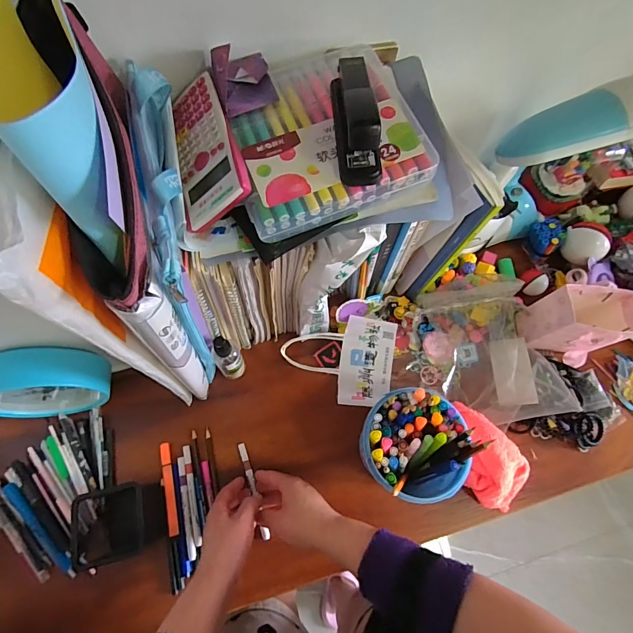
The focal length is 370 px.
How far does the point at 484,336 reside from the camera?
625 millimetres

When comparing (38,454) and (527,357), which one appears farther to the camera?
(527,357)

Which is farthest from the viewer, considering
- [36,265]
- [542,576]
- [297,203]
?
[542,576]

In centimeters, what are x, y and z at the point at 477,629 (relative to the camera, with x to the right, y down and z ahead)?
(12.9, 25.1, 30.0)

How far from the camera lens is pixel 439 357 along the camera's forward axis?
0.615m

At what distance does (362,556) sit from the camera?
0.374 metres

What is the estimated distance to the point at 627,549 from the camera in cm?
170.7

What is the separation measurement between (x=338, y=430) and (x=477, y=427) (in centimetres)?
20.3

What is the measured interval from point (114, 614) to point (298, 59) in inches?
28.11

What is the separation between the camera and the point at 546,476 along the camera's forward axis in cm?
56.4

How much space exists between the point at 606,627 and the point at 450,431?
53.48 inches

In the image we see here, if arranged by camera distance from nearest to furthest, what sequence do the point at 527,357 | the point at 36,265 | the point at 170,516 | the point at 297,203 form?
the point at 36,265
the point at 297,203
the point at 170,516
the point at 527,357

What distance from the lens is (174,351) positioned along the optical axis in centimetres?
37.2

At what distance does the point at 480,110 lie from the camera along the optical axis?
0.575m

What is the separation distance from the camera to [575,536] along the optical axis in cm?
123.7

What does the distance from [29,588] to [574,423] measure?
2.645 ft

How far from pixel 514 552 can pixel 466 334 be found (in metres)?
1.014

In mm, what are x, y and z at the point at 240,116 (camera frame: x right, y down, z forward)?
(-77, -203, 379)

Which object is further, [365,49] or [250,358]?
[250,358]

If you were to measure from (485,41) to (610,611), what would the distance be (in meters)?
1.658

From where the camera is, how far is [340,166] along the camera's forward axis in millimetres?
353

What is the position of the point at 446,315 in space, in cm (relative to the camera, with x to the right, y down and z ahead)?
(21.2, -0.1, 61.4)

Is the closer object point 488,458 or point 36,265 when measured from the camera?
point 36,265
